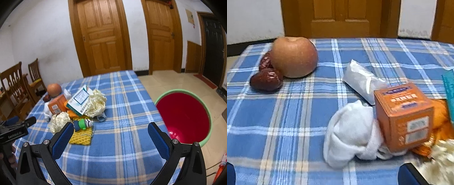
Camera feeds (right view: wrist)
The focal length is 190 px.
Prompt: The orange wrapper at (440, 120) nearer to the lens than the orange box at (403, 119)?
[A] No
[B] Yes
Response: A

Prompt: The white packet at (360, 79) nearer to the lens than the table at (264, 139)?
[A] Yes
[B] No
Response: B

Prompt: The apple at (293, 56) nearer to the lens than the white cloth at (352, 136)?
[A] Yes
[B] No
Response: B

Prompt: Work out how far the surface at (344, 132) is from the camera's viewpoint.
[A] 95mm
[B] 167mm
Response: B

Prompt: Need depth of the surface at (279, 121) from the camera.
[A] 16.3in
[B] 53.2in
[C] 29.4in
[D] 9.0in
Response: D

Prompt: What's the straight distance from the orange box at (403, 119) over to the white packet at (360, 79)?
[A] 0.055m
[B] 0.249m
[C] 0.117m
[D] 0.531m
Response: C

